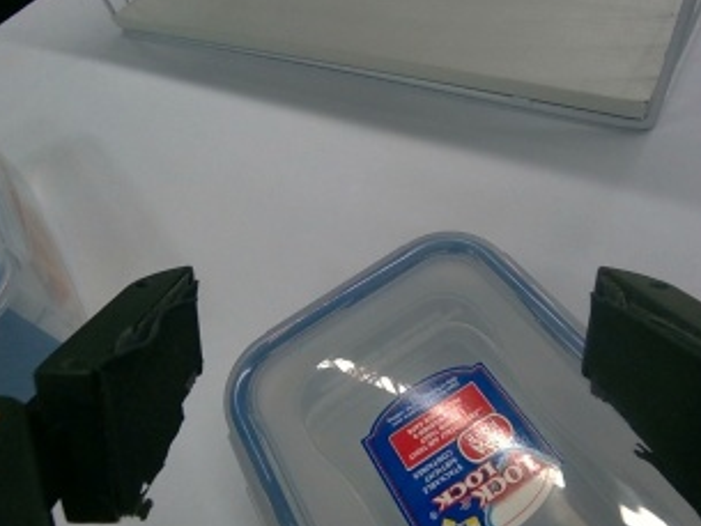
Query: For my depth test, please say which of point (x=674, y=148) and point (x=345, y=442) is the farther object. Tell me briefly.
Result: point (x=674, y=148)
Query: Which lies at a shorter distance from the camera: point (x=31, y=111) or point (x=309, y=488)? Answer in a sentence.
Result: Point (x=309, y=488) is in front.
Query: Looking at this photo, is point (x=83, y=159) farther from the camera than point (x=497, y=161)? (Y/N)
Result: Y.
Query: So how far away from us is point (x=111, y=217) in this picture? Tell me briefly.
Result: Depth: 28.0 cm.
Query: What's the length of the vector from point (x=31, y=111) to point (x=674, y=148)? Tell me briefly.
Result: About 41.2 cm.
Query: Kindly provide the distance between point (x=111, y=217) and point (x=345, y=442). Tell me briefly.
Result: Just about 21.7 cm.
